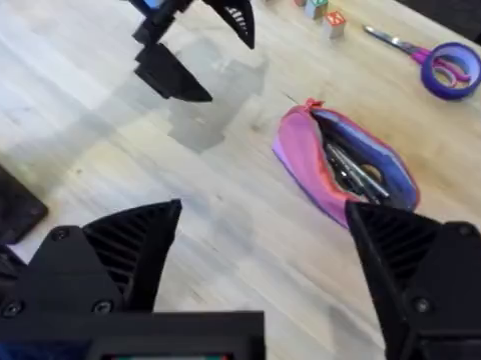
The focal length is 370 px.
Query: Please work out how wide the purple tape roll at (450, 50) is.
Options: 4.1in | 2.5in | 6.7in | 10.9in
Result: 4.1in
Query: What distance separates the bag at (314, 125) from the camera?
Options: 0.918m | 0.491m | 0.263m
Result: 0.491m
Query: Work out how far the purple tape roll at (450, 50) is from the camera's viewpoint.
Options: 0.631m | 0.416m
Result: 0.631m
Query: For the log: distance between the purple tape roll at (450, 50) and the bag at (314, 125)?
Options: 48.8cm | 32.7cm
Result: 32.7cm
